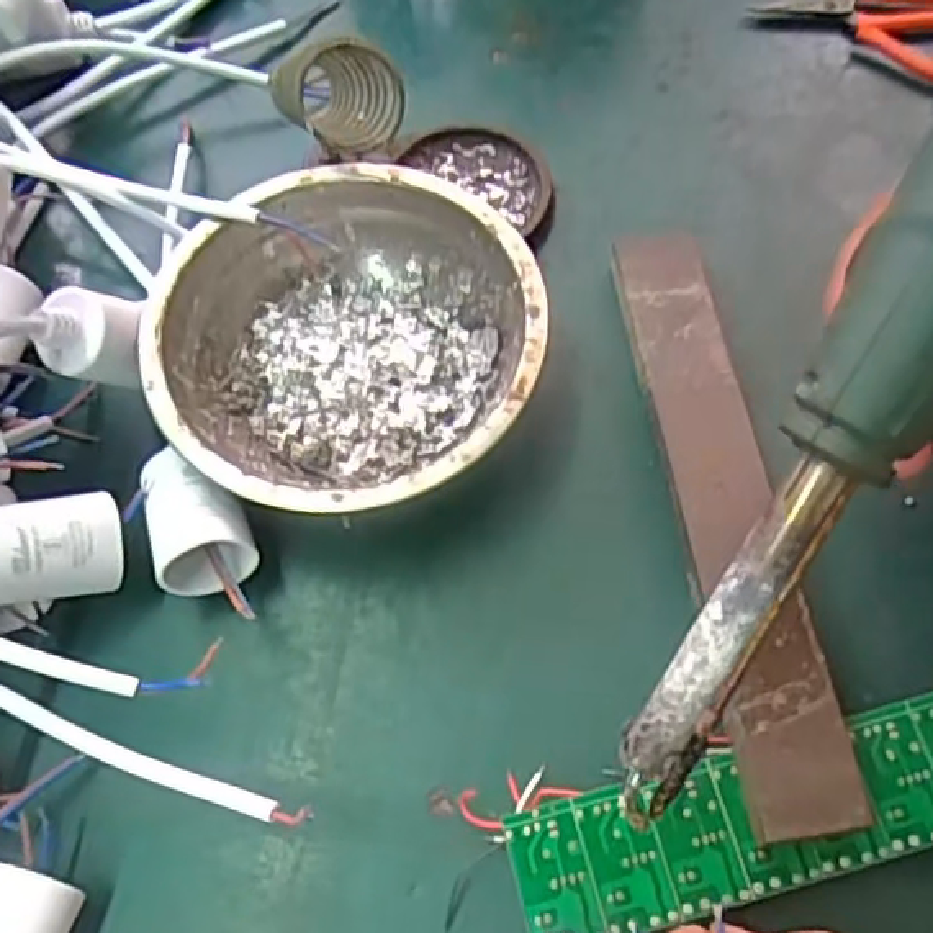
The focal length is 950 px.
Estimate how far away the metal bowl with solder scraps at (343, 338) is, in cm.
32.1
